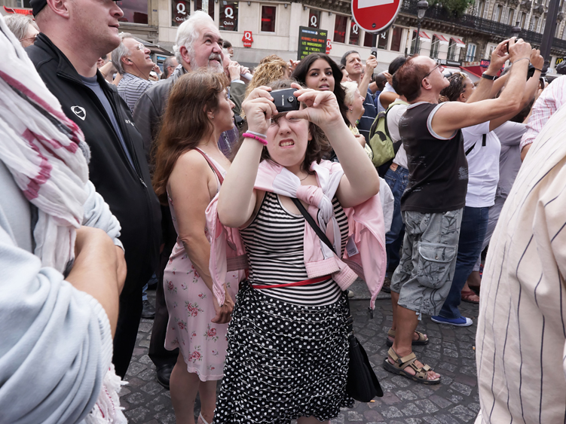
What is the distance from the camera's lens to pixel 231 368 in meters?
1.91

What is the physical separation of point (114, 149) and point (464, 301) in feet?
13.6

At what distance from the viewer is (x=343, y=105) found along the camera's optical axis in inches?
145

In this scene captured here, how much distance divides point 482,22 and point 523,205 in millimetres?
43160

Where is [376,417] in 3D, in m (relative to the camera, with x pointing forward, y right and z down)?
(2.69, 0.62, 1.37)

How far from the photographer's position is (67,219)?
2.61 ft

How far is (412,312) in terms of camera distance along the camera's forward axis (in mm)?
3229

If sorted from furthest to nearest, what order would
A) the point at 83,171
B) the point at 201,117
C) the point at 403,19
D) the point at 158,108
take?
1. the point at 403,19
2. the point at 158,108
3. the point at 201,117
4. the point at 83,171

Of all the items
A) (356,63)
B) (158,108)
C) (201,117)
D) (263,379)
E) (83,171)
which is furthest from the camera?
(356,63)

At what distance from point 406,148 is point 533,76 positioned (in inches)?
62.5

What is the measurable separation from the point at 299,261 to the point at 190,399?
1185 mm

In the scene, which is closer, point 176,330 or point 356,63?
point 176,330

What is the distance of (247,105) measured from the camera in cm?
167

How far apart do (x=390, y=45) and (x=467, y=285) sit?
97.6 ft

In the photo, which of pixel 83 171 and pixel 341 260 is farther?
pixel 341 260

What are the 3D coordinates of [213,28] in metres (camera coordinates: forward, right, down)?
(3.74, -0.64, -1.70)

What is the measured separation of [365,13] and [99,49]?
133 inches

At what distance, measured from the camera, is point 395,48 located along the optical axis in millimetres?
31650

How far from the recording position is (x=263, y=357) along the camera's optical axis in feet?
5.99

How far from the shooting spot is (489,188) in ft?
12.8

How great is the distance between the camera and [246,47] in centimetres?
2557

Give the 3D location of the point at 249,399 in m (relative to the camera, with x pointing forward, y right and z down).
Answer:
(1.83, -0.15, 0.85)

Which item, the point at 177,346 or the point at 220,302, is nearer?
the point at 220,302
